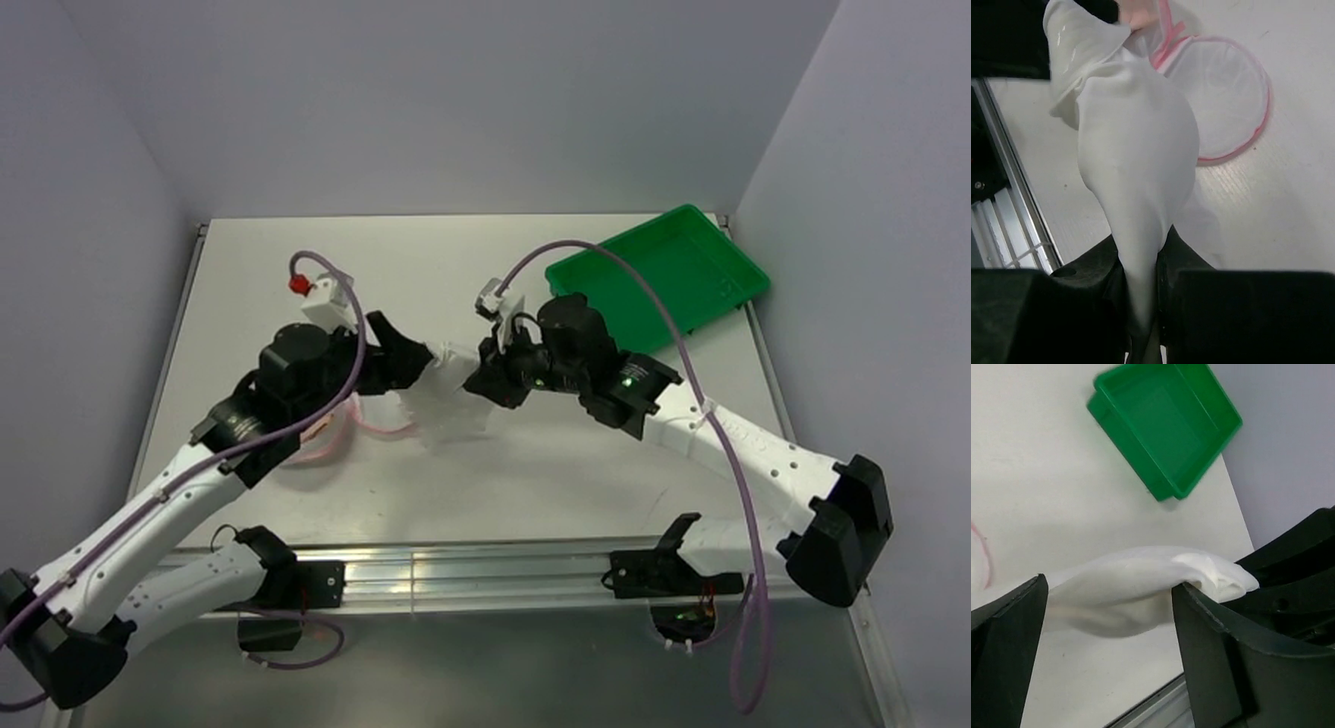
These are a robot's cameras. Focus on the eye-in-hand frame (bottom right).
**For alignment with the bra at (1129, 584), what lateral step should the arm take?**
0.4 in right

